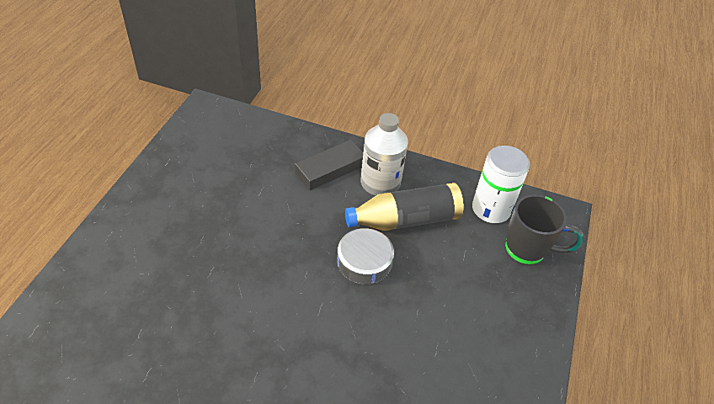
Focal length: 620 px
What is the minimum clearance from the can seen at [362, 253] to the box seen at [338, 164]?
0.127m
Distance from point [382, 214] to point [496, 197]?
0.182m
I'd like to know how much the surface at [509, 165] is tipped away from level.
0 degrees
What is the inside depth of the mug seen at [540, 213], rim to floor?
0.080m
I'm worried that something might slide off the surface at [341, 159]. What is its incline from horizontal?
0 degrees
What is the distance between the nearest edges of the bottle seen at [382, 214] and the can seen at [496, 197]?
0.033m
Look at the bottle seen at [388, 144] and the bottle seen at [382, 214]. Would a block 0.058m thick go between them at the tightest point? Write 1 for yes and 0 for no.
0
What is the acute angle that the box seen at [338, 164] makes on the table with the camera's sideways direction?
34 degrees
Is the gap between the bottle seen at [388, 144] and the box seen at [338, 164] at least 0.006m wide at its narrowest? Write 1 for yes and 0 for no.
1
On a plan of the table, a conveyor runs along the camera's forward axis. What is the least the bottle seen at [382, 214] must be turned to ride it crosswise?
14 degrees
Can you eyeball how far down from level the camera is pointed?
49 degrees
